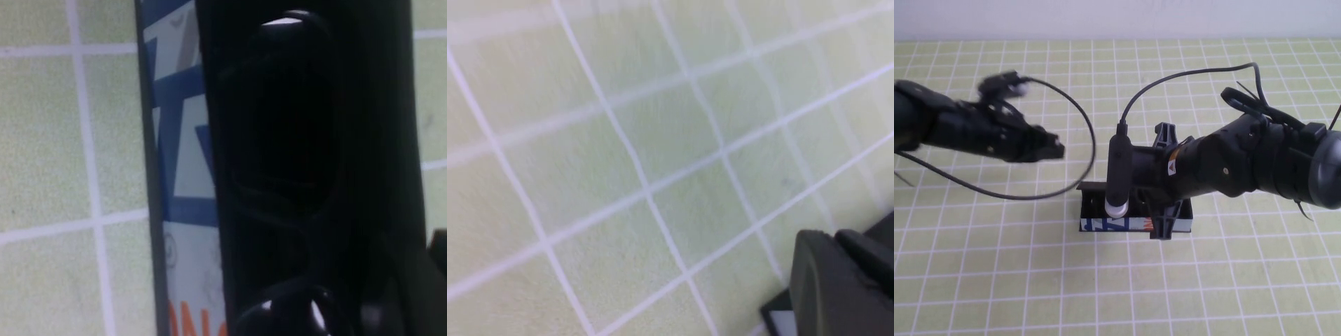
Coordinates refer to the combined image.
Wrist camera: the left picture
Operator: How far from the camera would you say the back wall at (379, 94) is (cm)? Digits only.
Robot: 17.1
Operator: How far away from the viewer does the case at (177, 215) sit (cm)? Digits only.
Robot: 16.1
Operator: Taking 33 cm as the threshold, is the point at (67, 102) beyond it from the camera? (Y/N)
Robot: N
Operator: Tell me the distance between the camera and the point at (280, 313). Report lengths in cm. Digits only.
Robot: 15.8
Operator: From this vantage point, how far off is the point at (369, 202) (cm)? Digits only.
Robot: 17.0
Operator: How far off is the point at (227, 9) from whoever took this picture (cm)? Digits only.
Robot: 15.5
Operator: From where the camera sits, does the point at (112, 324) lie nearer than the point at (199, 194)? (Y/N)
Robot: N
